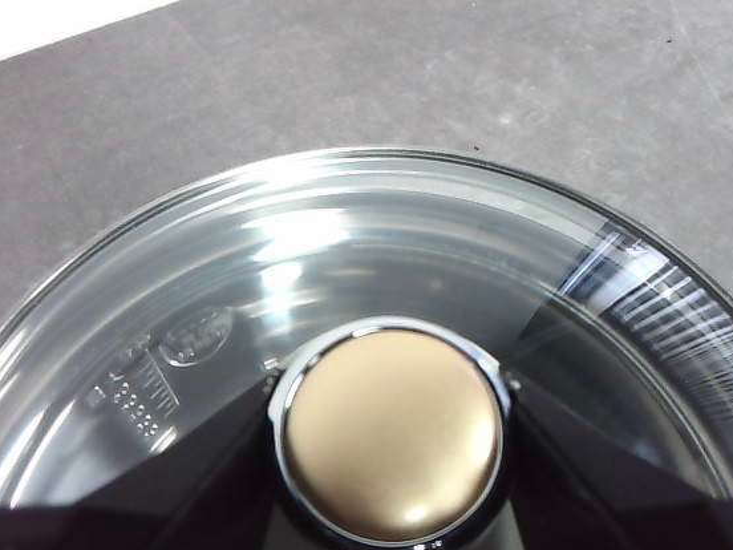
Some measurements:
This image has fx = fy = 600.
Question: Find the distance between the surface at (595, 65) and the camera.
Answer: 47.8 centimeters

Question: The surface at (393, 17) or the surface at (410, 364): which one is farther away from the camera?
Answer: the surface at (393, 17)

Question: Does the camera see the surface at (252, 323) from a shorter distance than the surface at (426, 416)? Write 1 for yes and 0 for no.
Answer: 0

